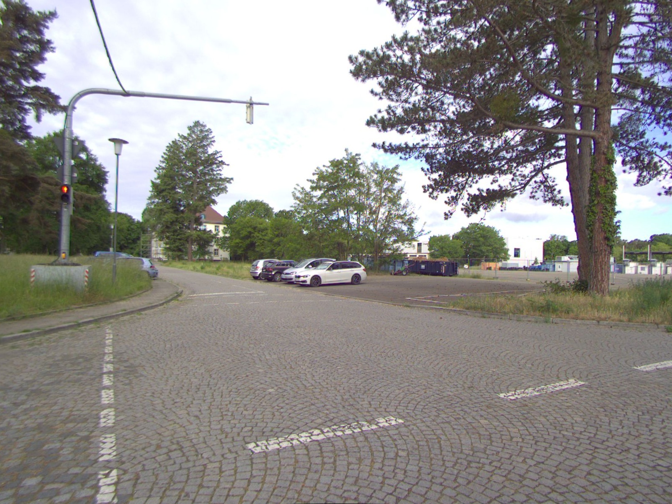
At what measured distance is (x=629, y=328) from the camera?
975 centimetres

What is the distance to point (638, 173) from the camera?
2037cm

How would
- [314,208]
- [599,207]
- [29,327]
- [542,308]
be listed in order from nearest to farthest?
1. [29,327]
2. [542,308]
3. [599,207]
4. [314,208]

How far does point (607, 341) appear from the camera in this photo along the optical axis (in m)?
7.96

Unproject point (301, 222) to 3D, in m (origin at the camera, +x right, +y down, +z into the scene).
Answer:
(-2.86, -2.33, 34.58)

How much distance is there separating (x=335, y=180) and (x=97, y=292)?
24.3m

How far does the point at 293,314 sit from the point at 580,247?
1239 cm

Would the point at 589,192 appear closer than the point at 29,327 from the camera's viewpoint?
No

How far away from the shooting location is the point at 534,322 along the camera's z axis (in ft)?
33.6

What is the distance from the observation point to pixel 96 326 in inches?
351

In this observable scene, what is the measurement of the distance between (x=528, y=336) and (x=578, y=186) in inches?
450

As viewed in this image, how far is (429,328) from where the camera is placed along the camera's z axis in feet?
29.5

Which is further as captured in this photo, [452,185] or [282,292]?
[452,185]

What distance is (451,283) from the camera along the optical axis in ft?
73.3

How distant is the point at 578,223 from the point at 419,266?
30.9 meters

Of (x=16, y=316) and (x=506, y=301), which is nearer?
(x=16, y=316)

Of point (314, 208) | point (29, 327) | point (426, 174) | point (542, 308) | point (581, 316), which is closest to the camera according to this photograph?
point (29, 327)

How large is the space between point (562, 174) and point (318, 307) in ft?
37.9

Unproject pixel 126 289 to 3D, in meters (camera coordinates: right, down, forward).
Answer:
(-7.50, 1.29, 14.83)

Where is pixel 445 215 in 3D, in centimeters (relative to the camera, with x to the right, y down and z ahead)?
(572, -182, 2158)

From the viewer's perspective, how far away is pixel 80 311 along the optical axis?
34.4 feet

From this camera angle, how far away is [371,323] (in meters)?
9.45

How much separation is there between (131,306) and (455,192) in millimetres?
15846
